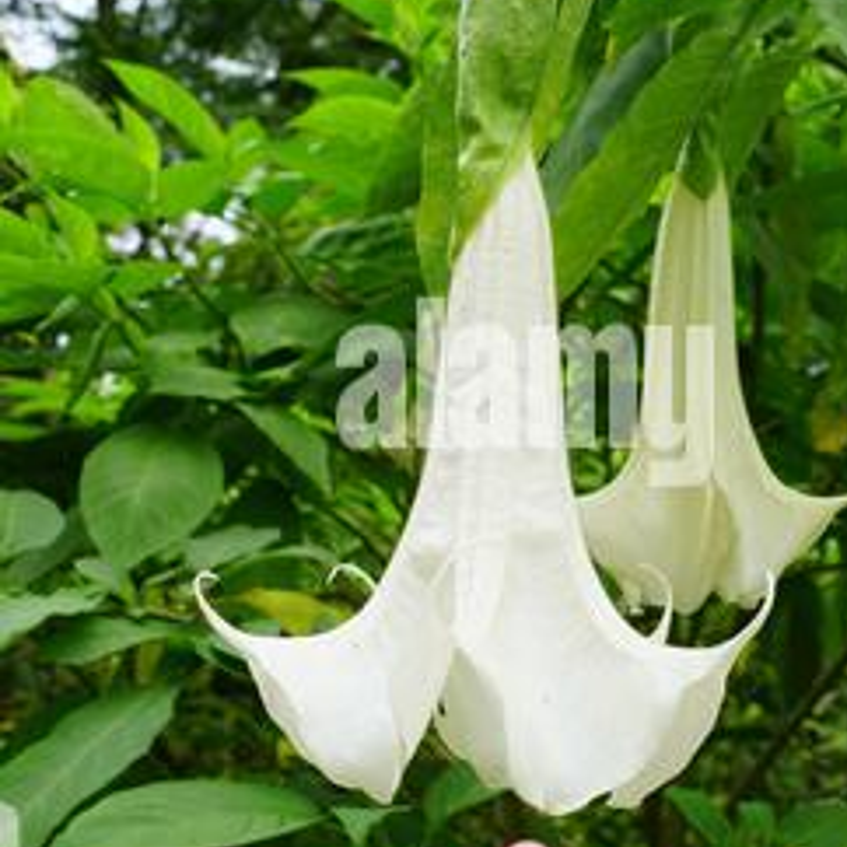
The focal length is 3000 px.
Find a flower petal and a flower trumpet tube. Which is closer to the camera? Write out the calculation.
Flower petal: pixel (719, 449), depth ≈ 111.5 cm
Flower trumpet tube: pixel (540, 568), depth ≈ 97.1 cm
Compare the depths: 97.1 < 111.5
Closer to the camera: flower trumpet tube
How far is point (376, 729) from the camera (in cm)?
94.3
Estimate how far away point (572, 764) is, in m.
0.945
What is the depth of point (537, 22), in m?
0.983
